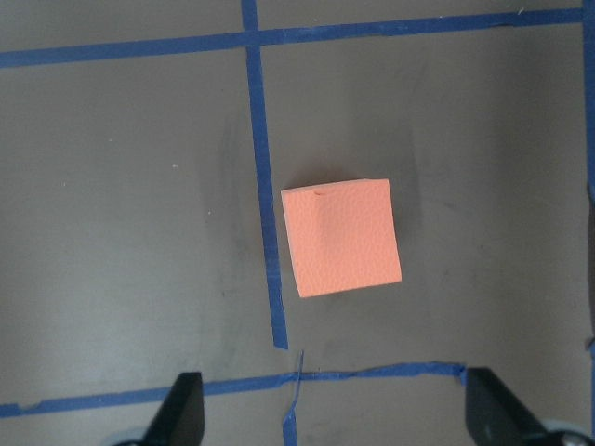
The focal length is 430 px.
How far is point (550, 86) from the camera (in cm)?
30.1
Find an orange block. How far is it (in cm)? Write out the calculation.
Location: (339, 223)
Edges: (334, 183), (349, 289)
Size in the image = sqrt((349 - 334)^2 + (289 - 183)^2) = 107 px
Actual size ≈ 6.1 cm
Depth = focal length * actual size / size in the image = 430 * 6.1 / 107 = 24.5 cm
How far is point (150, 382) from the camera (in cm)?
31.0
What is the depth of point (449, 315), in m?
0.32
